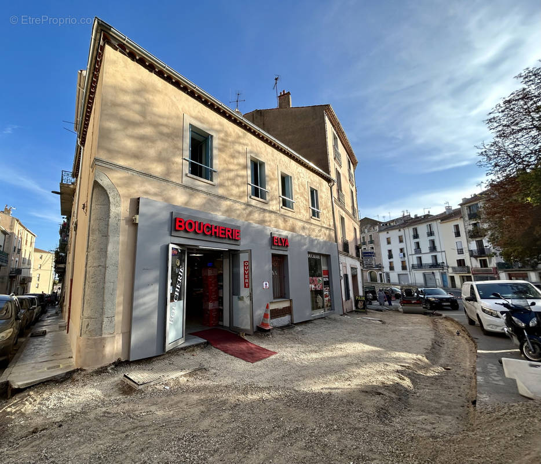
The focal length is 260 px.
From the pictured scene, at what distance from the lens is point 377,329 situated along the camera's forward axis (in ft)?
32.8

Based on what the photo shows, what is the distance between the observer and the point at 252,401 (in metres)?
3.90

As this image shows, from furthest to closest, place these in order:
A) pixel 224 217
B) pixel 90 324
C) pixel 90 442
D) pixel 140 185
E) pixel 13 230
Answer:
pixel 13 230
pixel 224 217
pixel 140 185
pixel 90 324
pixel 90 442

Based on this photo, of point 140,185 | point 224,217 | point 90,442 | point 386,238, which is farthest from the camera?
point 386,238

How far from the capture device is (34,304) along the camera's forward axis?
42.1 ft

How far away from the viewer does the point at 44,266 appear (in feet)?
149

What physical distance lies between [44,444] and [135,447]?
1.05 meters

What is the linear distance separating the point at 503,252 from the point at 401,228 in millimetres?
39323

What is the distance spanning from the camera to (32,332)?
9234 millimetres

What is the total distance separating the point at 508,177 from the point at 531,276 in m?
30.0

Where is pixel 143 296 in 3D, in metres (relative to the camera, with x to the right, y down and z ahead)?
(-2.78, 1.42, 5.64)

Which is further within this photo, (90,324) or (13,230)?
(13,230)

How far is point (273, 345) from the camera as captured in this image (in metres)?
7.24

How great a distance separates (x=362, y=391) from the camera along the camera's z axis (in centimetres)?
421

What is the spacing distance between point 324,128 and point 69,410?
649 inches

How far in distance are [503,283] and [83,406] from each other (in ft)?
39.0

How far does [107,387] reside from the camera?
4355 millimetres

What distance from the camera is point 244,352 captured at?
6.37 meters

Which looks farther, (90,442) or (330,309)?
(330,309)

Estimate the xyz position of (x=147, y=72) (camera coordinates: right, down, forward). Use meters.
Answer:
(-3.27, -4.24, 6.83)

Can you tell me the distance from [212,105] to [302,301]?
811 centimetres

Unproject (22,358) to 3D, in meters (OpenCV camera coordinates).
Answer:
(-5.64, 2.88, 5.85)

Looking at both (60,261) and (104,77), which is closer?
(104,77)
